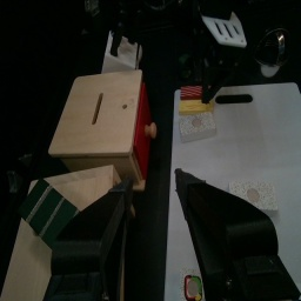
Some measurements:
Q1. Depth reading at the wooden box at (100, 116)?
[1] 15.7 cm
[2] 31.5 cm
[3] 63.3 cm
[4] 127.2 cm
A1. 2

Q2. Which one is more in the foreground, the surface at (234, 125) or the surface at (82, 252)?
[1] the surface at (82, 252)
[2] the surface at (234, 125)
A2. 1

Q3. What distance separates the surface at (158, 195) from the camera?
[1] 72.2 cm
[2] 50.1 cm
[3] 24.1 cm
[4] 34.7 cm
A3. 4

